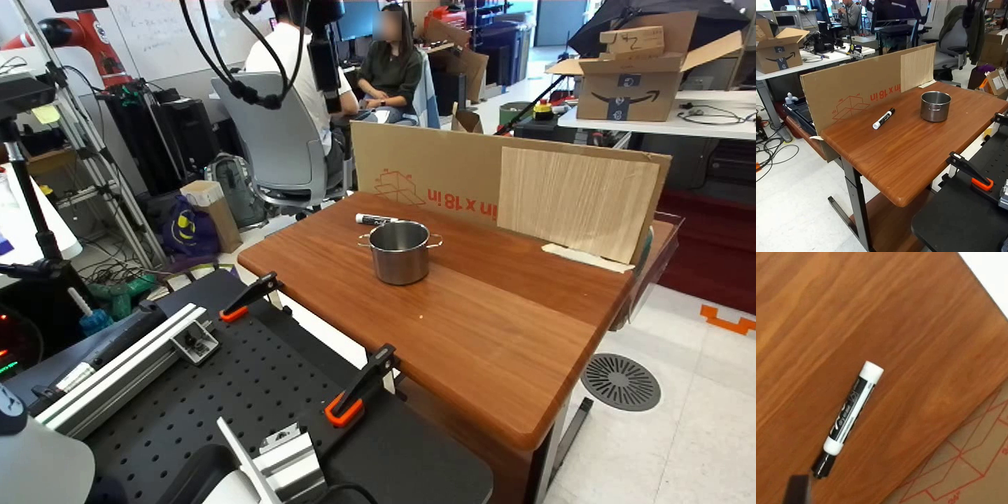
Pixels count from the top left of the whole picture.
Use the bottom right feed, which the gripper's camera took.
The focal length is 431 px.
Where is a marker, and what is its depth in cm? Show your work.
Pixel: (847, 414)
Edge pixels: (815, 477), (875, 364)
Size in the image = √((875 − 815)² + (477 − 364)²) = 128 px
Physical size ≈ 12.2 cm
Depth = focal length × physical size ÷ size in the image = 431 × 12.2 ÷ 128 = 41.1 cm
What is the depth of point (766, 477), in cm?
41.3
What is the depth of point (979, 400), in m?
0.436
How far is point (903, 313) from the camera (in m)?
0.387
